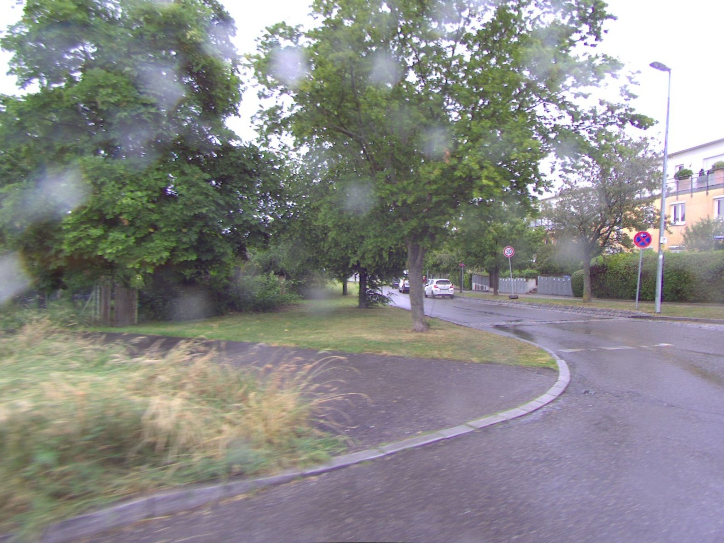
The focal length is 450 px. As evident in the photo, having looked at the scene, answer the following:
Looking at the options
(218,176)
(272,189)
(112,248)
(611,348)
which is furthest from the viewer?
(272,189)

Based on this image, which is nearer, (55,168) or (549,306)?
(55,168)

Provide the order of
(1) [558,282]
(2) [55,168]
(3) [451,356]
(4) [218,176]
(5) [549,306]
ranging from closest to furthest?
(3) [451,356], (2) [55,168], (4) [218,176], (5) [549,306], (1) [558,282]

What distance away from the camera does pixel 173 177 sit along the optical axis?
1292 cm

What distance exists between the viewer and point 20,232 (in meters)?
12.0

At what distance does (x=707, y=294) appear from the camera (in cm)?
1925

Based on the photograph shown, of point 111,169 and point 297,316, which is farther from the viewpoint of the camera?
point 297,316

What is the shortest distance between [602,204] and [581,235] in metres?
1.42

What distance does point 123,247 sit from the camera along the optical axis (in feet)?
39.1

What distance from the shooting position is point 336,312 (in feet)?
55.0

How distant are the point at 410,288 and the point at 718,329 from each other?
7.83 meters

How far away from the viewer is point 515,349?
850 centimetres

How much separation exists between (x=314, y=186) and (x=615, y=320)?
1103 cm

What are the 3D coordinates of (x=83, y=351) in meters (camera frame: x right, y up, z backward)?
(-4.36, -1.21, -7.00)

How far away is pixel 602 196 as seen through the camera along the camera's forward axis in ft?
57.4

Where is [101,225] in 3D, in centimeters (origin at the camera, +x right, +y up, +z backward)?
(-711, 121, -1223)

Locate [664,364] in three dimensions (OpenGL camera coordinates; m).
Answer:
(5.12, -1.50, -7.47)

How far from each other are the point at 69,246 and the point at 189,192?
3.30 meters

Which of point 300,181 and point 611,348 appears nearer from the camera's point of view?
point 611,348

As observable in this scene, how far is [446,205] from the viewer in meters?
8.34

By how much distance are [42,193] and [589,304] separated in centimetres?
1960

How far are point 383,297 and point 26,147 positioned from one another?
1380 cm

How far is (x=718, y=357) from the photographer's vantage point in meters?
7.90
